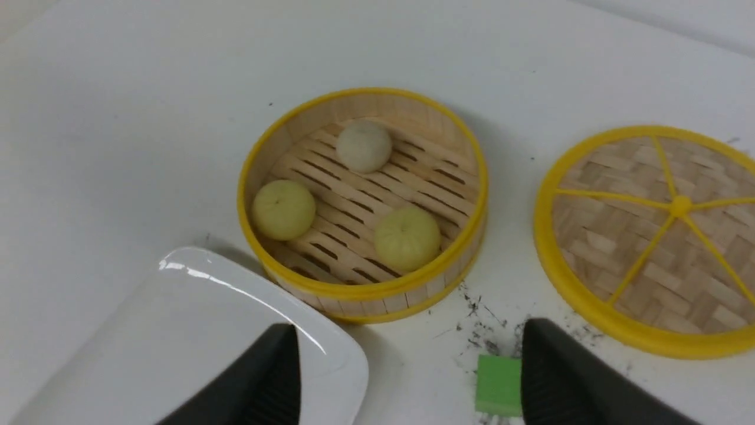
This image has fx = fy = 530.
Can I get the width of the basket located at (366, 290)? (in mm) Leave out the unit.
216
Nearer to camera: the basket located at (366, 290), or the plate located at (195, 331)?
basket
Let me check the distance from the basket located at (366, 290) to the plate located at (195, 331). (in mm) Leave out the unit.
172
